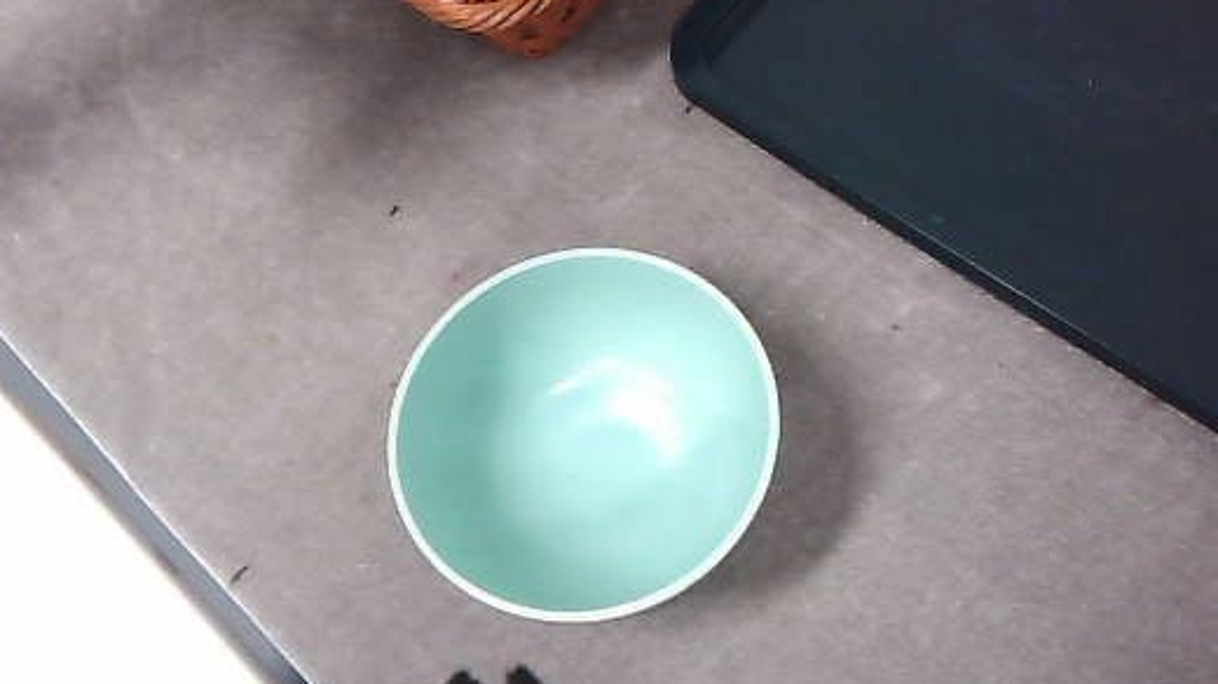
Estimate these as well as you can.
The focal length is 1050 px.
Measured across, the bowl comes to 12.7 centimetres.
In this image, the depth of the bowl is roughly 37.7 centimetres.
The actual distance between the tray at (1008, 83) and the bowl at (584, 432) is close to 19.2 centimetres.
